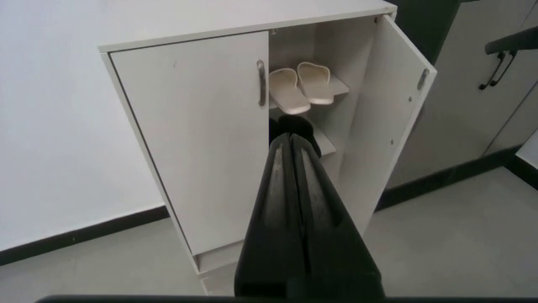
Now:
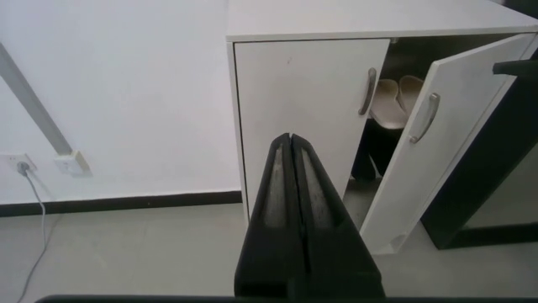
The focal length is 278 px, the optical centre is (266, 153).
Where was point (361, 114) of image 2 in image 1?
[261, 105]
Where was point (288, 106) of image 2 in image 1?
[187, 109]
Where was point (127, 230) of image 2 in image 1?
[53, 274]
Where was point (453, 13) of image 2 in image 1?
[324, 1]
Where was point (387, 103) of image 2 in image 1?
[289, 91]
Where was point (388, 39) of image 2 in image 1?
[267, 31]
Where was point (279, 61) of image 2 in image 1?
[163, 66]
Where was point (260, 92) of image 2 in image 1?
[152, 99]
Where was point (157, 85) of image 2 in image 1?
[51, 109]
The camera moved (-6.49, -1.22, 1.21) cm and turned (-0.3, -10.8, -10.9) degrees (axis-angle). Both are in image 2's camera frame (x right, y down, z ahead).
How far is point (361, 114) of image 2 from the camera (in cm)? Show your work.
In image 1: (261, 105)
Lens distortion: small
Corrected for the turn = (261, 105) rotated by (0.3, 10.8, 10.9) degrees = (323, 108)
Parallax in x = 323 - 361 = -38 px
Pixels from centre = 323 - 266 = 57 px
Depth = (focal length * move right - pixels from centre * move ahead) / parallax = (278 * (-6.49) - 57 * 1.21) / (-38) = (-1804.22 - 68.97) / (-38) = -1873.19 / (-38) = 49.3 cm
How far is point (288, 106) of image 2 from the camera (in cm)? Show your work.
In image 1: (187, 109)
Lens distortion: small
Corrected for the turn = (187, 109) rotated by (0.3, 10.8, 10.9) degrees = (250, 100)
Parallax in x = 250 - 288 = -38 px
Pixels from centre = 250 - 266 = -16 px
Depth = (focal length * move right - pixels from centre * move ahead) / parallax = (278 * (-6.49) - (-16) * 1.21) / (-38) = (-1804.22 - (-19.36)) / (-38) = -1784.86 / (-38) = 47.0 cm
